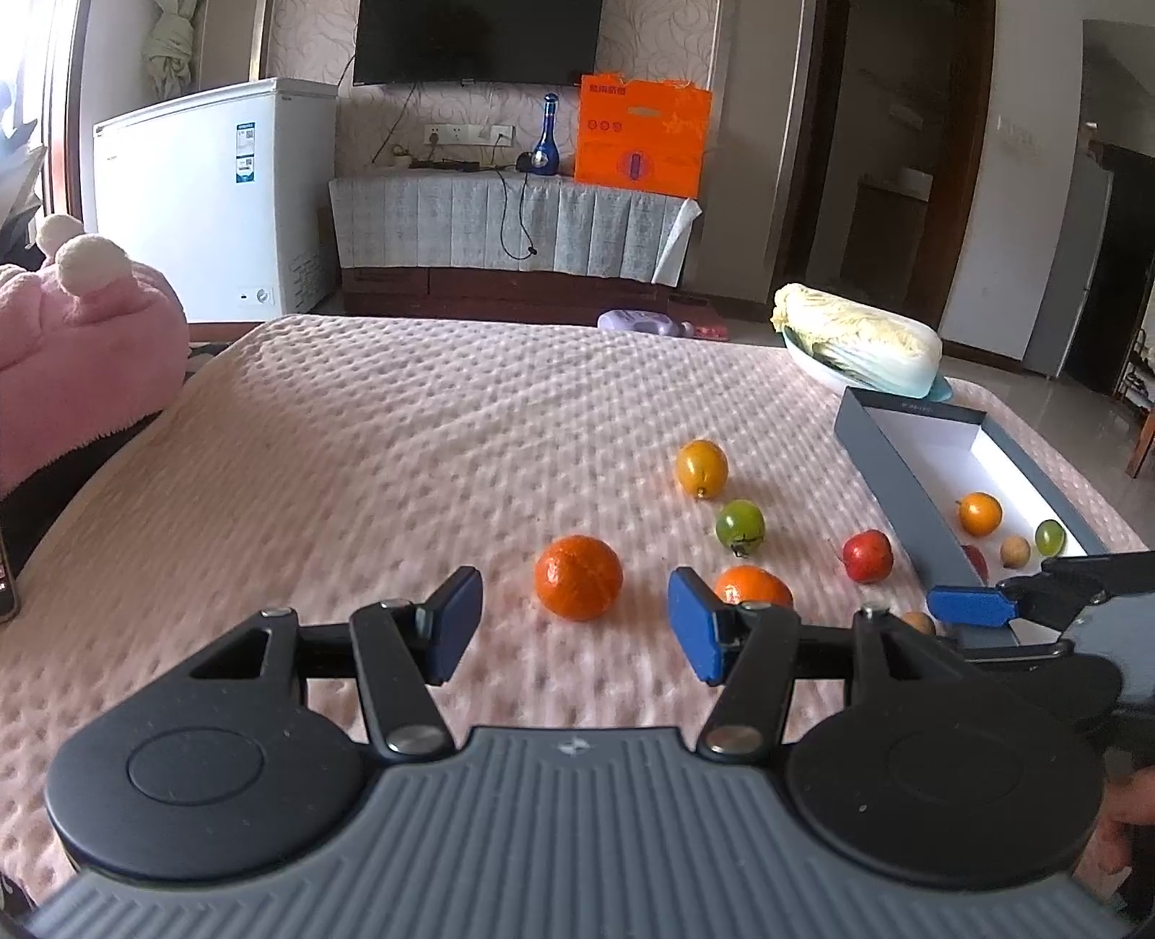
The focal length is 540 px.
From the image, the width of the orange stemmed persimmon-like fruit located at (579,568) is estimated at 1.5 inches.
By my estimate, the red fruit located at (868,555) is 10.3 inches from the camera.
In camera coordinates, the orange stemmed persimmon-like fruit located at (579,568) has a depth of 9.1 inches.
